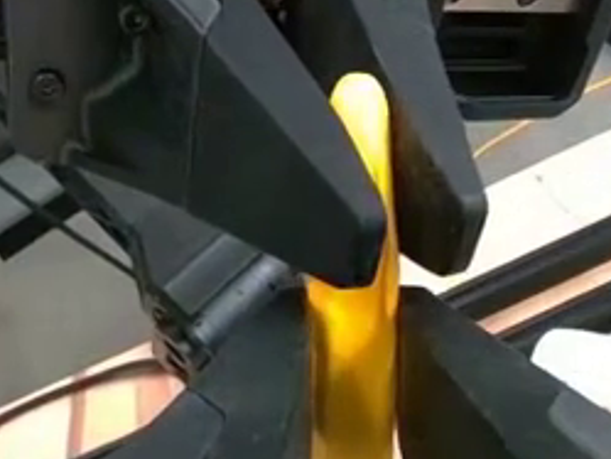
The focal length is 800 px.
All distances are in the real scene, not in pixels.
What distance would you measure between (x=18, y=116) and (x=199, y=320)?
0.254 metres

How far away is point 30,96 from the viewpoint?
12.9cm

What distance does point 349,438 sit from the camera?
97 mm

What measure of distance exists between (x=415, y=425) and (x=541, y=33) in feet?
0.415

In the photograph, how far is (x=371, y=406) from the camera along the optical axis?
9.6 cm

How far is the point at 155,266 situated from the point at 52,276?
2.263 m

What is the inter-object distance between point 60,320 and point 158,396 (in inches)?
71.44

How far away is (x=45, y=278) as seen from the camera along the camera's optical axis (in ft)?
8.315

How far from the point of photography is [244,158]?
9.8cm

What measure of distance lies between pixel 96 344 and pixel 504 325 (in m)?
1.791

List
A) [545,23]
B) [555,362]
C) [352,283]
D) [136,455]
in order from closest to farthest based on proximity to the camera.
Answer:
[136,455], [352,283], [545,23], [555,362]

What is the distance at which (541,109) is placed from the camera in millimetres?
190

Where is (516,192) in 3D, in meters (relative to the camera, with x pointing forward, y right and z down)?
(0.627, 0.165, -0.029)

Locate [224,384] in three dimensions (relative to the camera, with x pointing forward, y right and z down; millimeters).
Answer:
(77, -8, 15)

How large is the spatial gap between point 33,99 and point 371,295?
2.80 inches

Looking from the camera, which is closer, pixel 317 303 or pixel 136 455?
pixel 136 455

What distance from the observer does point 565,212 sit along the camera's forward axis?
58.6 centimetres

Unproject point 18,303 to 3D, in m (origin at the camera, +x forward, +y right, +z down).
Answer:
(2.478, -0.900, 0.229)

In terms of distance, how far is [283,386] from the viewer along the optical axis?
76 millimetres

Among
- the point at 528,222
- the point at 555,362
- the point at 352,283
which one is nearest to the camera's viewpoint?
the point at 352,283

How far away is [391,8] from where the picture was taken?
0.377 feet

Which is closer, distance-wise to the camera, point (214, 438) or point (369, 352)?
point (214, 438)

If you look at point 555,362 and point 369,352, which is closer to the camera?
point 369,352
